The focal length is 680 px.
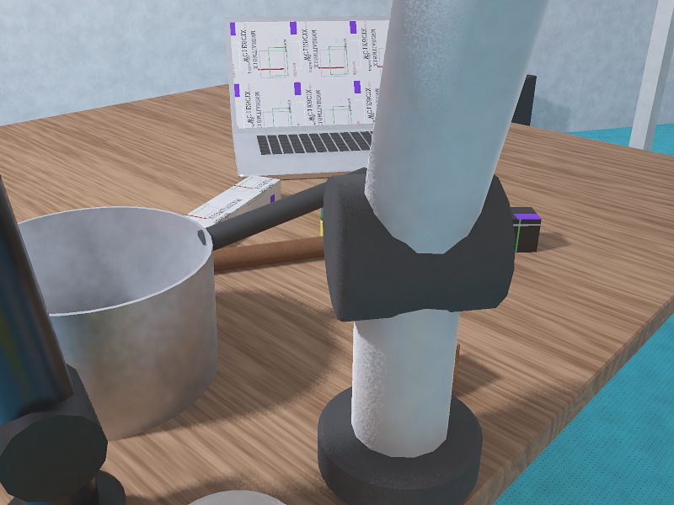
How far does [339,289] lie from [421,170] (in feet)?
0.337

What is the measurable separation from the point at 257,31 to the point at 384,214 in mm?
969

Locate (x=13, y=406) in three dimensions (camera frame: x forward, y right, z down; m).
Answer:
(0.350, -0.167, 0.080)

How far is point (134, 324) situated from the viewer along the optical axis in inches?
18.97

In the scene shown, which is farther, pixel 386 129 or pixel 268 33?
pixel 268 33

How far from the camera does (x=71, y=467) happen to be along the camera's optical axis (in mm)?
369

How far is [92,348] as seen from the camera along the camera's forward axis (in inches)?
18.69

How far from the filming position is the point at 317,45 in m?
1.259

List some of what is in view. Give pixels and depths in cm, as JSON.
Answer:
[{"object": "laptop", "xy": [303, 93], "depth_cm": 125.3}, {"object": "pot", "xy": [152, 333], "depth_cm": 49.5}]

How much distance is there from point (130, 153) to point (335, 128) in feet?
1.221

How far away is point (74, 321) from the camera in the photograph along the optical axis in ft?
1.516

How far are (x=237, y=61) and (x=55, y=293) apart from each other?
0.713 meters

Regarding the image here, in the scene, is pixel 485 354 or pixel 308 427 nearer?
pixel 308 427

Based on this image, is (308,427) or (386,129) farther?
(308,427)

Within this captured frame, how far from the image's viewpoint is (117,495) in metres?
0.420

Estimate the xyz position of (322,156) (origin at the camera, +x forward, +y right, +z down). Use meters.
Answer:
(1.117, -0.024, -0.159)

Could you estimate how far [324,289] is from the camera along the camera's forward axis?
73.1cm

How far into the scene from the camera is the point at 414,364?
0.419 m
